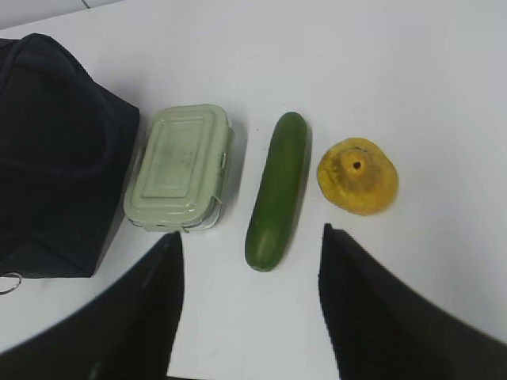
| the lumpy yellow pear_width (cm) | 6.6 |
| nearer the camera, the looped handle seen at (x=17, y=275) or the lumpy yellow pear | lumpy yellow pear |
